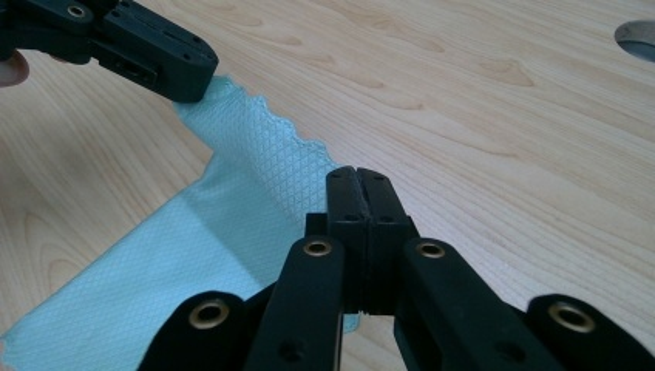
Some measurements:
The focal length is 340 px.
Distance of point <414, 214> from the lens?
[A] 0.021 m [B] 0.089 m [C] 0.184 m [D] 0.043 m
C
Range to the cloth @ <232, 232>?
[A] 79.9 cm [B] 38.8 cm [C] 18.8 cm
C
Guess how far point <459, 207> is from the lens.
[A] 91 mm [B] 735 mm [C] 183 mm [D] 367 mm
C
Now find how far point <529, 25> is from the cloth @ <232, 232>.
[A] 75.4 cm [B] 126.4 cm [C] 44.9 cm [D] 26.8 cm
D
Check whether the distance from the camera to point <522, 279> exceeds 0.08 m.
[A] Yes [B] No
A
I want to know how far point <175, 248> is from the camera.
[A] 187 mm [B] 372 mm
A
